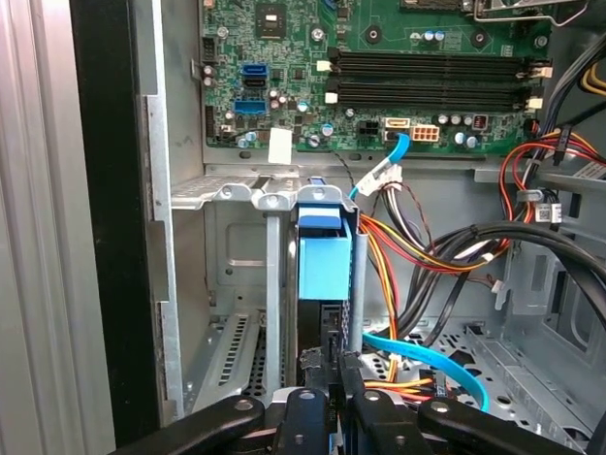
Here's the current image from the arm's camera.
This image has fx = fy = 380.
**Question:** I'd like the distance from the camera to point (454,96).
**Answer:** About 27.9 cm

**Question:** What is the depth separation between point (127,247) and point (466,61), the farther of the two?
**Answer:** About 13.6 cm

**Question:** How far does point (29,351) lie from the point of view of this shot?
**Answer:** About 34.1 cm

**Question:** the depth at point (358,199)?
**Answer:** About 30.5 cm

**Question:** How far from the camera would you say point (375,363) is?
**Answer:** About 28.2 cm

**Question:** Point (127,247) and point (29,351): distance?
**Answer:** About 29.2 cm

